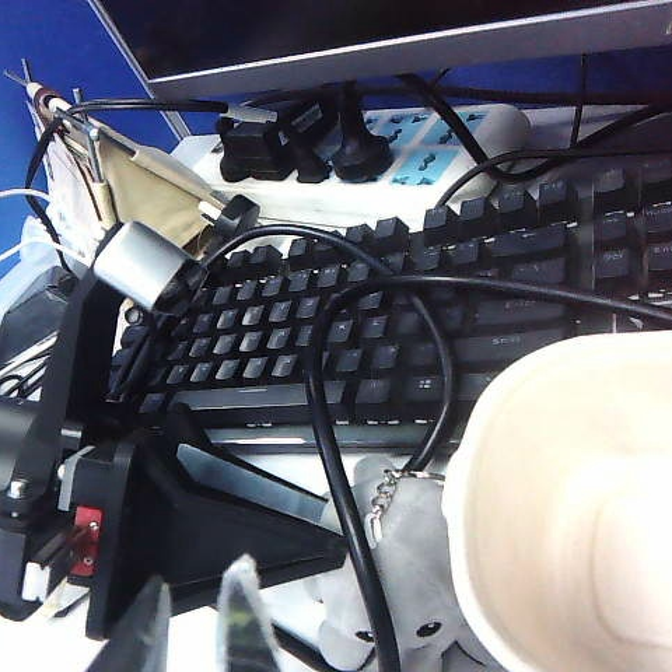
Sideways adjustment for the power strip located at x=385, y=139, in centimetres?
8.9 centimetres to the right

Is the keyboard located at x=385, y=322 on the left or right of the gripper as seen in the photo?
right

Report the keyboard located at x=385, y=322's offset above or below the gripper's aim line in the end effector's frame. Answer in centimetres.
7.9 centimetres down

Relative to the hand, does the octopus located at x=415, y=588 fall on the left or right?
right

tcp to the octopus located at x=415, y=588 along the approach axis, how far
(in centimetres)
~8.0 centimetres

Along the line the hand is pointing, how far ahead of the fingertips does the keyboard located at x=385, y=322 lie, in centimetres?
~21.3 centimetres

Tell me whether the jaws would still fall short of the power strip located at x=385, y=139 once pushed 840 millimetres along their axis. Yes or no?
no

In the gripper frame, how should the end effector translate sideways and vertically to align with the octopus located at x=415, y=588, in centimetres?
6.3 centimetres to the right, 10.6 centimetres down

